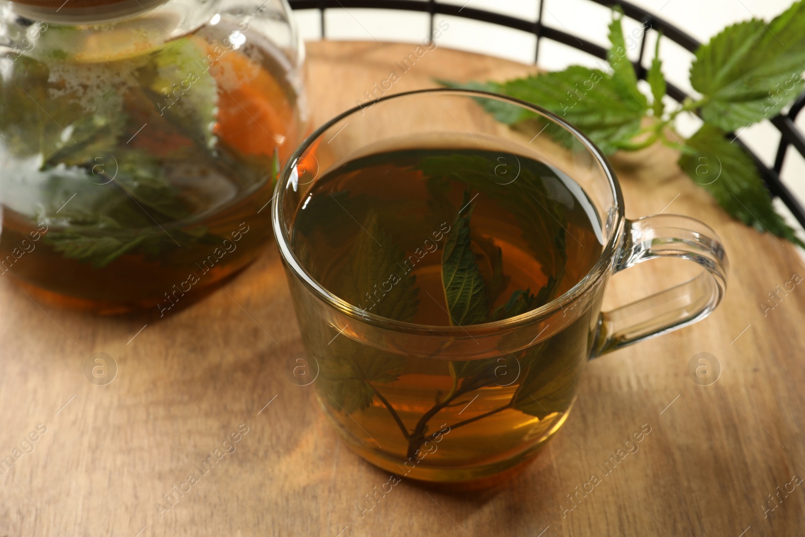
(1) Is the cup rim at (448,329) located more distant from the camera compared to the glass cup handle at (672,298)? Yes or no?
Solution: no
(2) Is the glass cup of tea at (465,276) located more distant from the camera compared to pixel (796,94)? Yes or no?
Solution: no
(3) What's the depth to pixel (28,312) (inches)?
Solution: 13.7 inches
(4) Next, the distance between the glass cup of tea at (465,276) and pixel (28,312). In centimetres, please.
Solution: 14.1 centimetres
